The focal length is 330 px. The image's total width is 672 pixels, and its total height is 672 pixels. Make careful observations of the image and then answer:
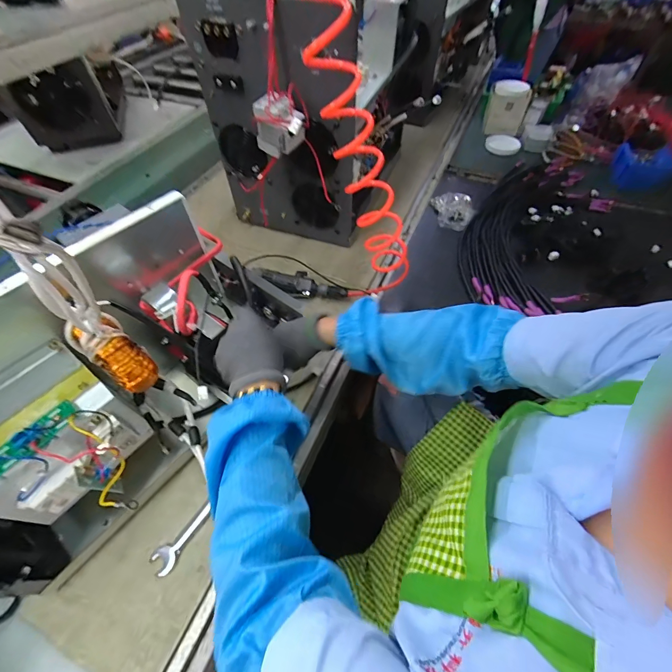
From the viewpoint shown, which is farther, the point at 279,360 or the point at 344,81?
the point at 344,81

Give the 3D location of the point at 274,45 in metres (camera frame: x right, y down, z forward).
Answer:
(-0.096, -0.454, 0.511)

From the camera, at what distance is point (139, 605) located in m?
0.419

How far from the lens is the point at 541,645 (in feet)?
0.550

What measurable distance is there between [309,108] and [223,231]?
0.379 m

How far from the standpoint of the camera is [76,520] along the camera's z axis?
46.8 cm

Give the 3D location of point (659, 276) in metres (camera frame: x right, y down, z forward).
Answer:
(0.671, -0.124, 0.679)

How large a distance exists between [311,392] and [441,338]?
260mm

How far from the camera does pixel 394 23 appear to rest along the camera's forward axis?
670mm

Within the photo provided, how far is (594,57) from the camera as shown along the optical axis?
183.8 centimetres

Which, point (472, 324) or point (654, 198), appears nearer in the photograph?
point (472, 324)

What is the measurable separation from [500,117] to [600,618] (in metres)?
1.232

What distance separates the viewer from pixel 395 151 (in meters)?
1.067

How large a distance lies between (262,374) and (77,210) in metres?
0.411

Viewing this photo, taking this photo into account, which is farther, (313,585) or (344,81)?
(344,81)

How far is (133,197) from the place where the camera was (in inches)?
40.79

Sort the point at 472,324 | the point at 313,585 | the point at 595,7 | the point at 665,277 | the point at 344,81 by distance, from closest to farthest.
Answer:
the point at 313,585
the point at 472,324
the point at 344,81
the point at 665,277
the point at 595,7

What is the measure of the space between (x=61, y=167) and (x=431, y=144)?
4.084 feet

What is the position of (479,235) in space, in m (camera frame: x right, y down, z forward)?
(0.330, -0.230, 0.751)

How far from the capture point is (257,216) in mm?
831

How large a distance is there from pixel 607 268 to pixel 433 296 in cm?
36.3

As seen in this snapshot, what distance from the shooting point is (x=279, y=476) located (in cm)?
33.2

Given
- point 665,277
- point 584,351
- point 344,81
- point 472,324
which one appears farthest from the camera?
point 665,277
